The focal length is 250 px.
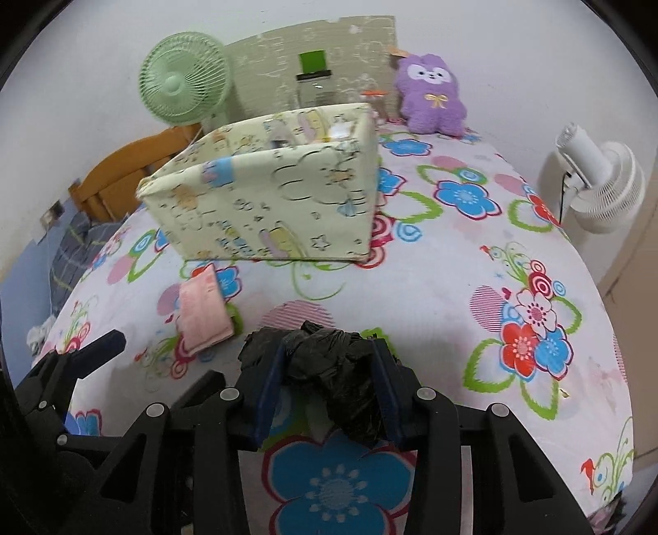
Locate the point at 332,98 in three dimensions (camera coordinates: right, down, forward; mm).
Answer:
(11, -366, 410)

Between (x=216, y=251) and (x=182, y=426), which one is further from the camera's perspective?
(x=216, y=251)

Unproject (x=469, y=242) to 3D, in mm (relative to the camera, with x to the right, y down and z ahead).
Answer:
(126, -35, 198)

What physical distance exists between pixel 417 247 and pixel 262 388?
0.170 meters

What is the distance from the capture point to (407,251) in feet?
0.663

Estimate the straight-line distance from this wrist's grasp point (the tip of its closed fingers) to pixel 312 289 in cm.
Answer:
7.1

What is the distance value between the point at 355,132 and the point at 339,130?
76 mm

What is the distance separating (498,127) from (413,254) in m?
0.595

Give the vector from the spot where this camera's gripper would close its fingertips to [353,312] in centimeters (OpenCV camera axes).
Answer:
(1.7, -1.6, 4.3)

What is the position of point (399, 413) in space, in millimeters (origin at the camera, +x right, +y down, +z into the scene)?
(23, 42, 71)

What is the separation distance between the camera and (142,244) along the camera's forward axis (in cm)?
29.9

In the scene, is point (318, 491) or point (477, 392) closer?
point (318, 491)

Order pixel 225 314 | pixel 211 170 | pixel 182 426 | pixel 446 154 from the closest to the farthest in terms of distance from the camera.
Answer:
pixel 182 426, pixel 211 170, pixel 225 314, pixel 446 154

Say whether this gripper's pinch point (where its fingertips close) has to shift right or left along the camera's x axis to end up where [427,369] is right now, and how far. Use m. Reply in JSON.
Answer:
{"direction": "right", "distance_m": 0.059}

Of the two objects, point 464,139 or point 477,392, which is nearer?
point 477,392

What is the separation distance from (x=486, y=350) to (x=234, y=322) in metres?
0.179

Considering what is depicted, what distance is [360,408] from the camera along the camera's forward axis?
107mm

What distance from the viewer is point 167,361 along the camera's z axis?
0.166m

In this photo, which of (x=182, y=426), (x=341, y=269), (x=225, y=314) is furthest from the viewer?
(x=341, y=269)

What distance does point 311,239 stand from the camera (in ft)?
0.607

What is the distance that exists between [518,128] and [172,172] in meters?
0.766

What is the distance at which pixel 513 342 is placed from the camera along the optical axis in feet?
0.436

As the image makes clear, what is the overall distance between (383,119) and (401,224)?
399 mm

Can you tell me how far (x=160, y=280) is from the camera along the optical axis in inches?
9.19

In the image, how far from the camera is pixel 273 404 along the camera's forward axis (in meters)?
0.083

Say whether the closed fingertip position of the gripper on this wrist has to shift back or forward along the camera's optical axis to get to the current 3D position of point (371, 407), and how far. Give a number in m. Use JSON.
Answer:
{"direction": "back", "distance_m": 0.022}

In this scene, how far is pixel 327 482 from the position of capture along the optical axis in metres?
0.102
